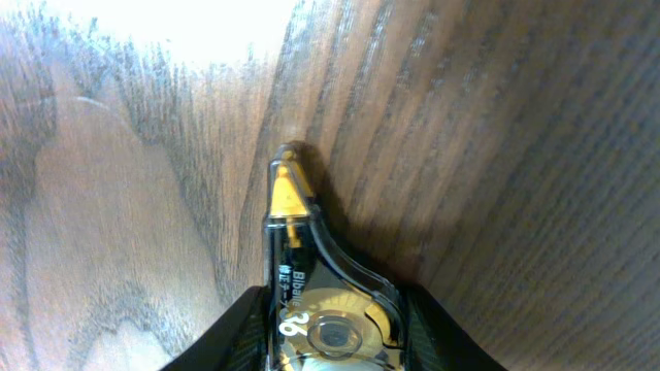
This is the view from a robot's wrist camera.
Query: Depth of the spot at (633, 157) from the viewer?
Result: 2.7 inches.
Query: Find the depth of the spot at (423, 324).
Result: 2.8 inches.
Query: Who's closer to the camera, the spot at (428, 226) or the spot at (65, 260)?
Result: The spot at (428, 226).
